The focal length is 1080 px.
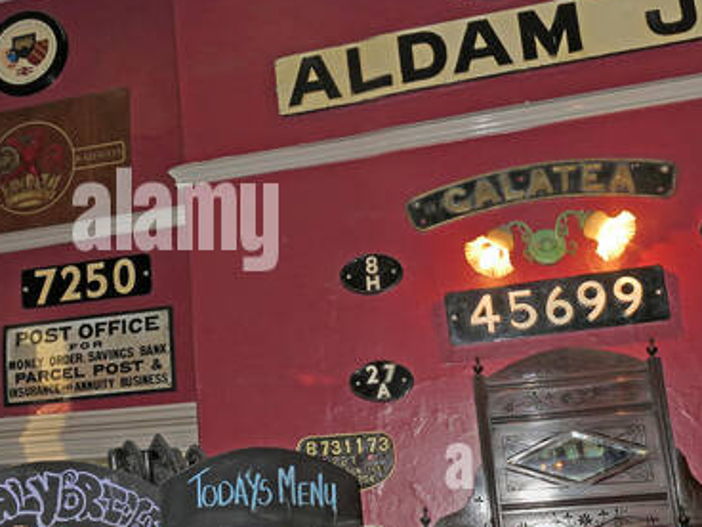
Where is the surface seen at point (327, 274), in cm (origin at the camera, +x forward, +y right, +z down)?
(451, -13, 5)

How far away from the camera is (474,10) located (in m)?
4.77

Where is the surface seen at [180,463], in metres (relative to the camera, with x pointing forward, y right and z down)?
(3.90, -0.65, 0.74)

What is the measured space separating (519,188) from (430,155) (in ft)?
1.29

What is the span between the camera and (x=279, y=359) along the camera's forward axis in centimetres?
445

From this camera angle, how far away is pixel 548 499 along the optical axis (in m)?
4.05

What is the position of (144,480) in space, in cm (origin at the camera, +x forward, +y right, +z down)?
(342, -69, 71)

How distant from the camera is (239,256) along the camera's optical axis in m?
4.65

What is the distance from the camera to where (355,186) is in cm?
460

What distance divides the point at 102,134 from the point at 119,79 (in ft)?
1.04

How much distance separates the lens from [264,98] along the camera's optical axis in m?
4.84

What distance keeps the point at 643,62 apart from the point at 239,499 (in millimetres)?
2713

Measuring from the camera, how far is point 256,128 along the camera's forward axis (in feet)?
15.8

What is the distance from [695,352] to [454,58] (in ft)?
5.03

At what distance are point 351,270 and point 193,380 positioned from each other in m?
1.07

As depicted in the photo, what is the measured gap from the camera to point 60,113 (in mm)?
5576

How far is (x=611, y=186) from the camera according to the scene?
438 cm

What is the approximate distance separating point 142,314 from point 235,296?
79 cm
